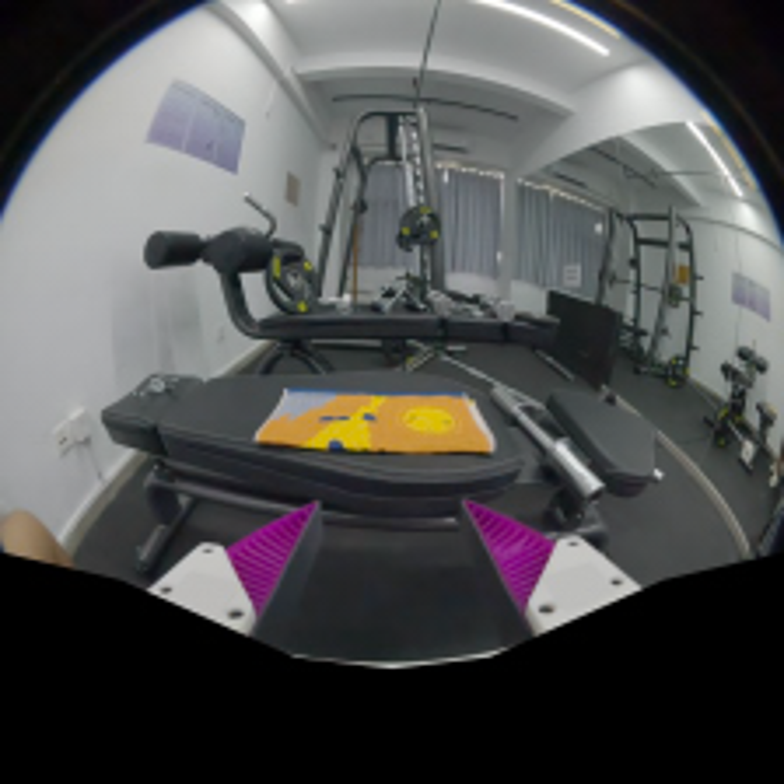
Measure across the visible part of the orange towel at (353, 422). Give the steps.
Physical span: about 36.7 cm
Opposite edges: (268, 421), (484, 426)
Span in the image = sqrt((484 - 268)^2 + (426 - 421)^2) = 216 px
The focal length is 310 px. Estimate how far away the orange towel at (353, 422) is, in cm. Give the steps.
Distance from the camera = focal length * physical span / span in the image = 310 * 36.7 / 216 = 52.7 cm
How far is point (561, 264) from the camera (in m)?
4.448
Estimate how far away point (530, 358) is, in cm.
284.7
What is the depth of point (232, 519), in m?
0.857
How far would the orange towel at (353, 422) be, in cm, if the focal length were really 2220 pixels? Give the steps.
Distance from the camera = focal length * physical span / span in the image = 2220 * 36.7 / 216 = 377.2 cm
